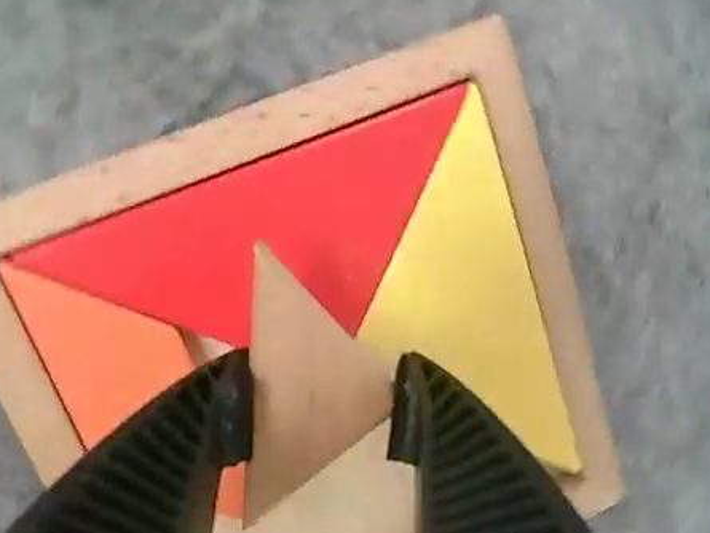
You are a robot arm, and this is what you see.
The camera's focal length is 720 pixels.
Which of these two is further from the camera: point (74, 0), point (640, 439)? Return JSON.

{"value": "point (640, 439)"}

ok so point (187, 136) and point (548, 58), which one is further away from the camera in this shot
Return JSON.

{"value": "point (548, 58)"}

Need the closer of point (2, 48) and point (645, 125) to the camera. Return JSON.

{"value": "point (2, 48)"}

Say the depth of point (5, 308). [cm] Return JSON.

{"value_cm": 13.9}

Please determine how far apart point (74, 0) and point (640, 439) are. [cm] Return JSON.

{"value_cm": 18.2}

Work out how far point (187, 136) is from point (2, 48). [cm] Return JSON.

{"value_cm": 3.9}

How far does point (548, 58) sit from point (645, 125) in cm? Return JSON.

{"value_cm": 3.3}

